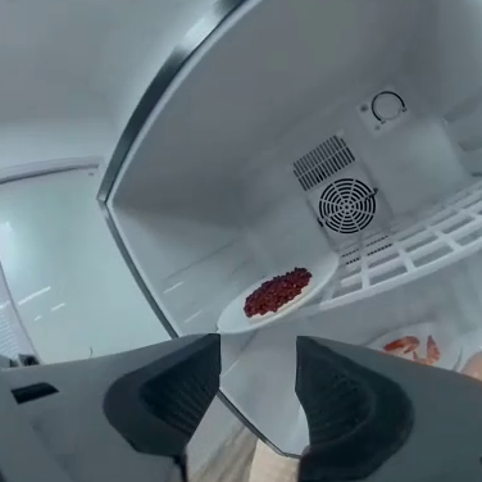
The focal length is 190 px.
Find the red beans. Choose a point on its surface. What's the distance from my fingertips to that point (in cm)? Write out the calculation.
Where the fingertips would meet: at (242, 335), depth ≈ 10.7 cm
Red beans: at (278, 291), depth ≈ 20.3 cm
Forward = object depth − fingertip depth = 20.3 − 10.7 = 9.6 cm
Right of the fingertips ≈ 3.3 cm
Down from the fingertips ≈ -0.3 cm
Distance = √(forward² + right² + down²) = √(9.6² + 3.3² + (-0.3)²) = 10.2 cm
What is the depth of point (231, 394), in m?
0.197
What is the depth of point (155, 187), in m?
0.202
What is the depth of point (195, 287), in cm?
23.0
